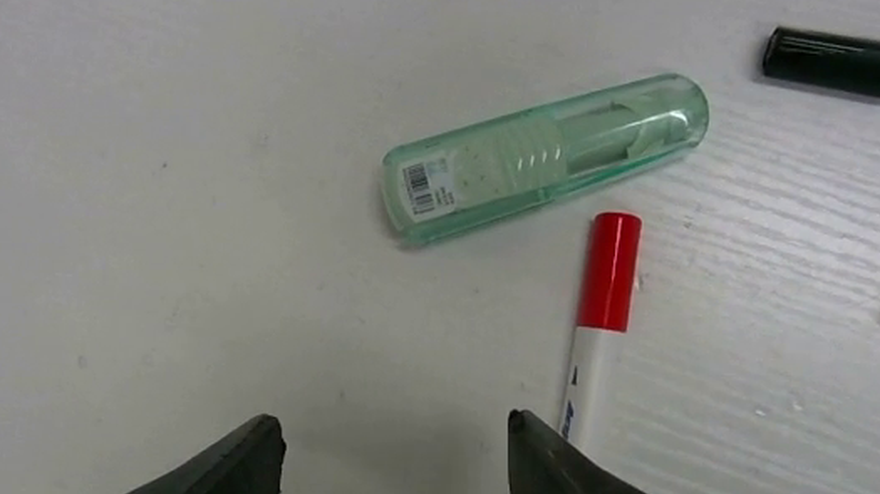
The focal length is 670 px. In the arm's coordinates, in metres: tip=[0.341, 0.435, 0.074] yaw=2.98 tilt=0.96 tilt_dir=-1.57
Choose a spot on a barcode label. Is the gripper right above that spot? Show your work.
Barcode label: pixel (426, 178)
Where the gripper would land: (431, 418)
Error right in the image: about 0.001 m
Error up in the image: about 0.066 m
Image right, in the arm's axes = (cos(yaw), sin(yaw)) = (cos(2.98), sin(2.98)) = (-0.987, 0.161)
Image up, in the arm's axes = (-sin(yaw), cos(yaw)) = (-0.161, -0.987)
Move = error right * image right + error up * image up = 0.001 * (-0.987, 0.161) + 0.066 * (-0.161, -0.987) = (-0.012, -0.065) m
Target = tip + move = (0.341, 0.435) + (-0.012, -0.065) = (0.329, 0.370) m
Distance to move = sqrt((-0.012)^2 + (-0.065)^2) = 0.066 m
Lined up (within 0.02 m)? 0.066 >= 0.02, so no
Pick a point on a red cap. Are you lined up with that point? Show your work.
Red cap: pixel (617, 231)
Where the gripper would land: (431, 418)
Error right in the image: about 0.051 m
Error up in the image: about 0.048 m
Image right, in the arm's axes = (cos(yaw), sin(yaw)) = (cos(2.98), sin(2.98)) = (-0.987, 0.161)
Image up, in the arm's axes = (-sin(yaw), cos(yaw)) = (-0.161, -0.987)
Move = error right * image right + error up * image up = 0.051 * (-0.987, 0.161) + 0.048 * (-0.161, -0.987) = (-0.058, -0.039) m
Target = tip + move = (0.341, 0.435) + (-0.058, -0.039) = (0.283, 0.396) m
Distance to move = sqrt((-0.058)^2 + (-0.039)^2) = 0.070 m
Lined up (within 0.02 m)? 0.070 >= 0.02, so no
